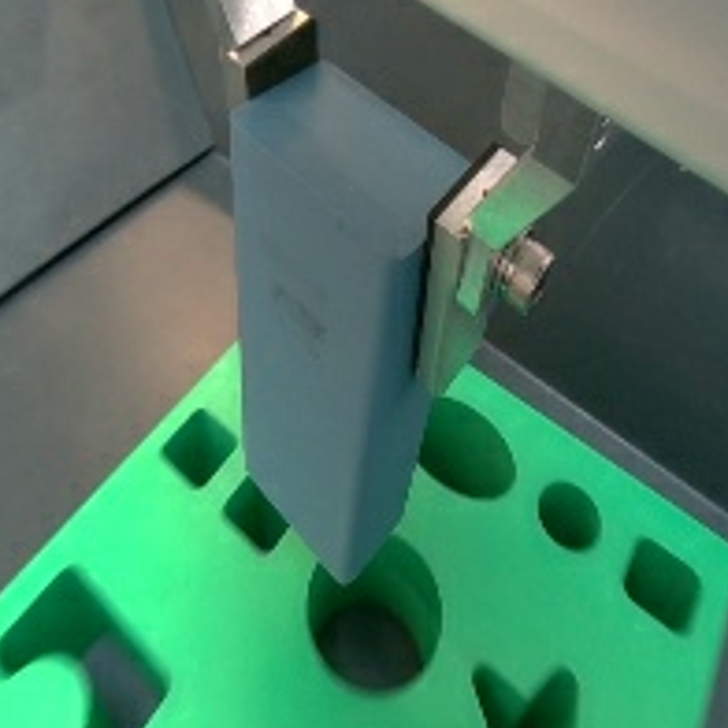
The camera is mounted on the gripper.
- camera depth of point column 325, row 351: 12.8 cm
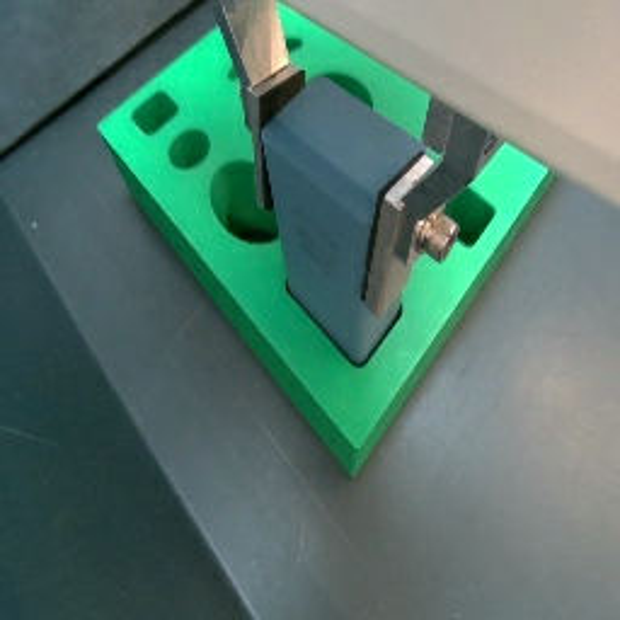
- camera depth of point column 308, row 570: 18.6 cm
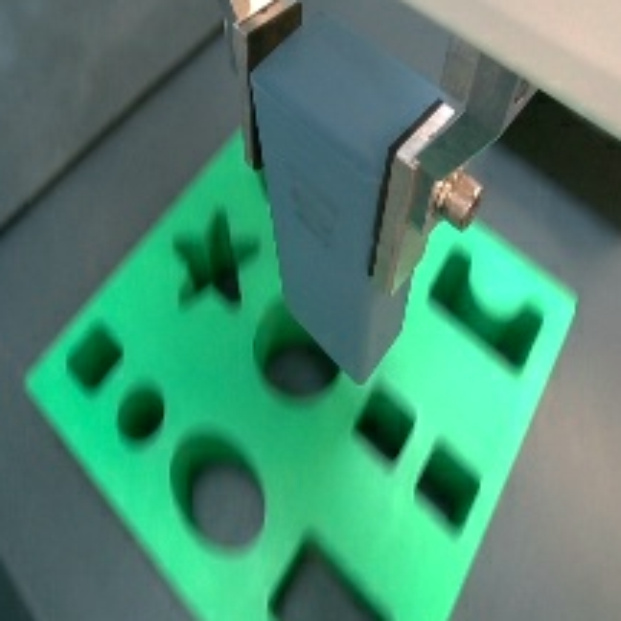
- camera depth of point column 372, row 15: 43.6 cm
